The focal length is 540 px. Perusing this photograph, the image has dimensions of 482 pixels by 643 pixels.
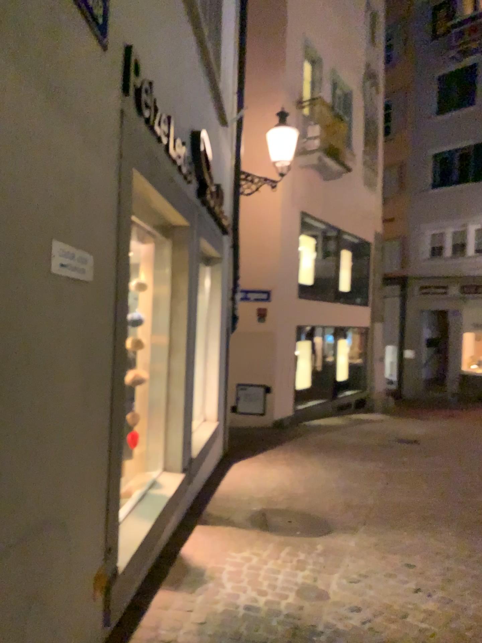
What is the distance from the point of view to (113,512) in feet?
7.75

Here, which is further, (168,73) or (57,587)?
(168,73)

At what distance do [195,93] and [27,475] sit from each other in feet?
10.1

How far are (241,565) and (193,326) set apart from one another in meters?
1.74

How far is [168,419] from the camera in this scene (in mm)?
4305

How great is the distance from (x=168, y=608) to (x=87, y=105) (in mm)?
2366

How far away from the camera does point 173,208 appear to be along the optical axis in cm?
343

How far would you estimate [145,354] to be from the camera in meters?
4.03

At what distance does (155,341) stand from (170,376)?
314 mm

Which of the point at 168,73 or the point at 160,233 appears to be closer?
the point at 168,73

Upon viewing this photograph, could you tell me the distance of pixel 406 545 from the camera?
3732 millimetres

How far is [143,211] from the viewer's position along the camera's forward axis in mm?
3357

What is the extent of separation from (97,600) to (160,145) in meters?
2.16

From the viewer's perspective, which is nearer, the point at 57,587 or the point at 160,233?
the point at 57,587

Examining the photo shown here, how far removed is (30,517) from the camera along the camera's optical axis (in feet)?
5.04

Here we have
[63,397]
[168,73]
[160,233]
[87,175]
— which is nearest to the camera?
[63,397]

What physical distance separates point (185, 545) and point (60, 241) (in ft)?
8.45

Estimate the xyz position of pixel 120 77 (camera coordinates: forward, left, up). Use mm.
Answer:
(2252, 501, 991)

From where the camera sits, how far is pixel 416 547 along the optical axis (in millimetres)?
3688

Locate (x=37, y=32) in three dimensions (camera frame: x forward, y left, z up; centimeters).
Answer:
(146, 55, 76)

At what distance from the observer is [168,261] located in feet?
13.3

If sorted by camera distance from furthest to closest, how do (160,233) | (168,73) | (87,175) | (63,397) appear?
(160,233) → (168,73) → (87,175) → (63,397)

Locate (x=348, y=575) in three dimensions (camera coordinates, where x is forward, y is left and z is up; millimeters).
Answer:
(3221, -653, -1561)
